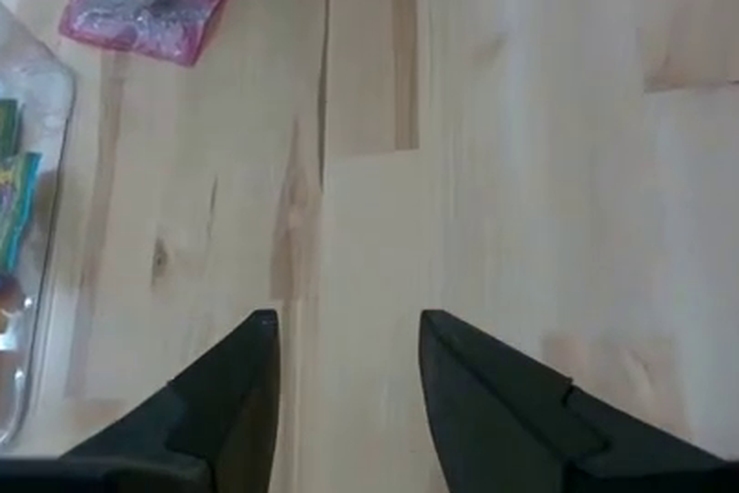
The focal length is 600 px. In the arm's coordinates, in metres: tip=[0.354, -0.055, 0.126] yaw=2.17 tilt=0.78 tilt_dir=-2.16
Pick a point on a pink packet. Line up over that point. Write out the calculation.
Pink packet: pixel (142, 4)
Where the gripper would land: (446, 396)
Gap right in the picture ≈ -0.151 m
Gap up in the picture ≈ 0.223 m
Picture right, in the arm's axes = (cos(yaw), sin(yaw)) = (cos(2.17), sin(2.17)) = (-0.564, 0.826)
Picture up, in the arm's axes = (-sin(yaw), cos(yaw)) = (-0.826, -0.564)
Move = gap right × picture right + gap up × picture up = -0.151 × (-0.564, 0.826) + 0.223 × (-0.826, -0.564) = (-0.099, -0.250) m
Target = tip + move = (0.354, -0.055) + (-0.099, -0.250) = (0.255, -0.305) m
Distance to move = √((-0.099)² + (-0.250)²) = 0.269 m
Lined up already (within 0.02 m)? 0.269 ≥ 0.02, so no
